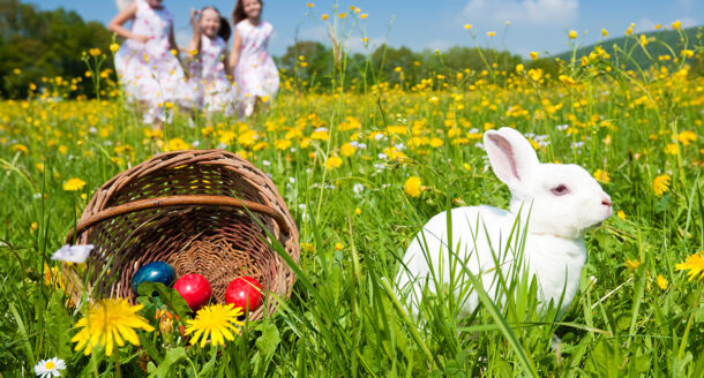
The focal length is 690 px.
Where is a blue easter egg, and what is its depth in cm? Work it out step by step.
Pixel: (152, 274)
Edges: (132, 280), (173, 270)
Span in pixels = √((173 − 132)² + (280 − 270)²) = 42 px
Actual span ≈ 5.9 cm
Depth = focal length × actual span ÷ span in pixels = 690 × 5.9 ÷ 42 = 96.9 cm
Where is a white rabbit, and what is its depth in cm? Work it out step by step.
Pixel: (493, 226)
Edges: (398, 288), (597, 184)
Span in pixels = √((597 − 398)² + (288 − 184)²) = 225 px
Actual span ≈ 23.8 cm
Depth = focal length × actual span ÷ span in pixels = 690 × 23.8 ÷ 225 = 73.0 cm
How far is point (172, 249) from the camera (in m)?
1.076
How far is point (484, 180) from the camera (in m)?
1.147
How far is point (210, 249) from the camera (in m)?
1.071
